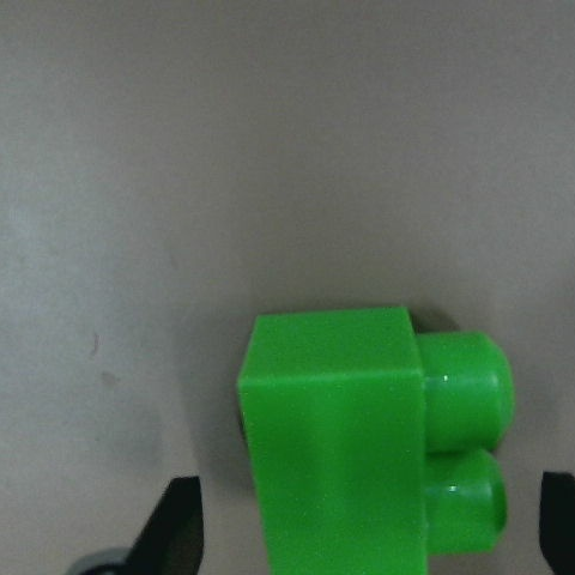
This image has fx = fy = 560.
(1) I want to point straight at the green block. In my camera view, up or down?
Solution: up
